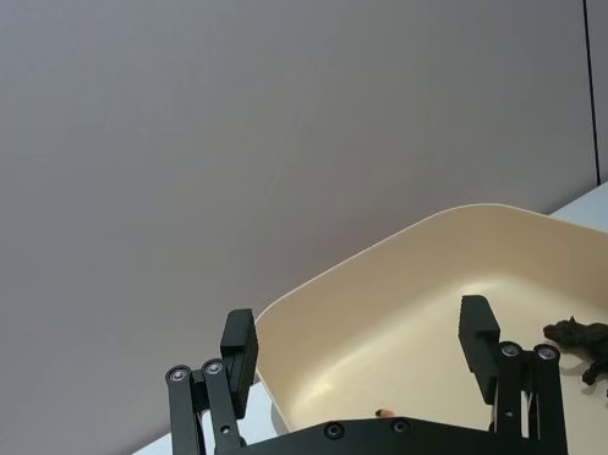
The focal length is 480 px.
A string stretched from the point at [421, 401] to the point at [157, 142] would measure 10 in.
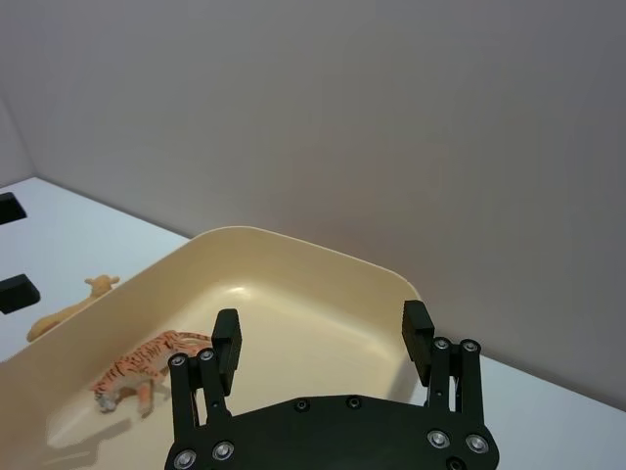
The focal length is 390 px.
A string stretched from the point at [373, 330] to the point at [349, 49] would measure 10 in.
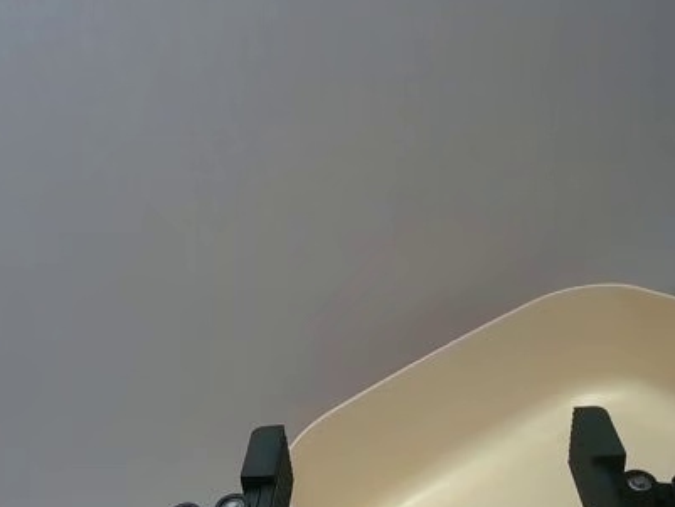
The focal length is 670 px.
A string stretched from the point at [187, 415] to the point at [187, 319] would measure 2 in.
